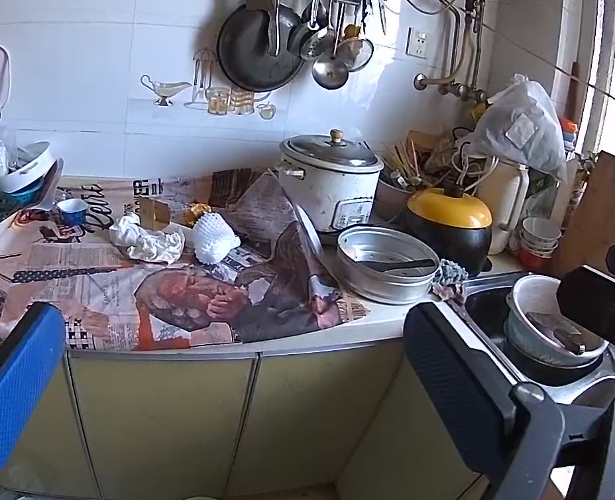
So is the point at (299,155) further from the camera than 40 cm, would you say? yes
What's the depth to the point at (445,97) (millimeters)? Depth: 1236 mm.
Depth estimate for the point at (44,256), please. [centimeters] Looks like 68.6 cm.
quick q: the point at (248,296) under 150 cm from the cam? yes
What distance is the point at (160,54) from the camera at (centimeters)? Its depth is about 88.6 cm.
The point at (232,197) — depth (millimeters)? 1105 mm from the camera.
